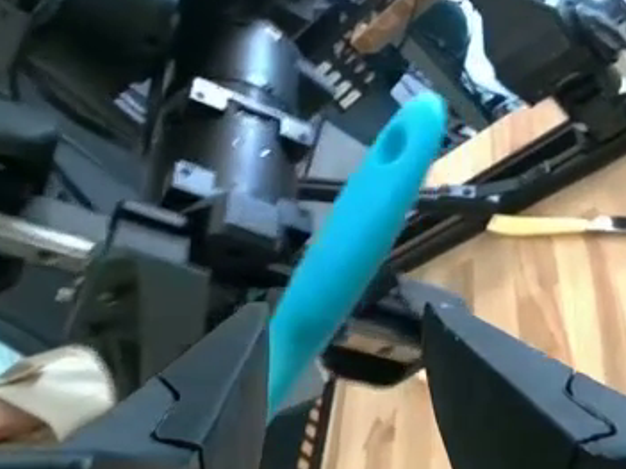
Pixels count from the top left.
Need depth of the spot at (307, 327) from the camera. It's roughly 12 centimeters from the lens.
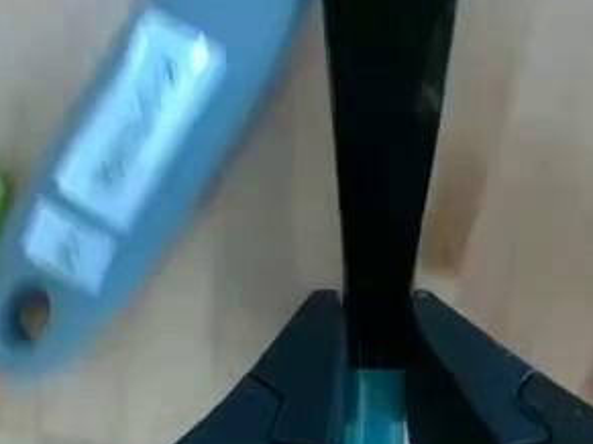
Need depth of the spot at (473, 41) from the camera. It's roughly 10 centimeters from the lens.
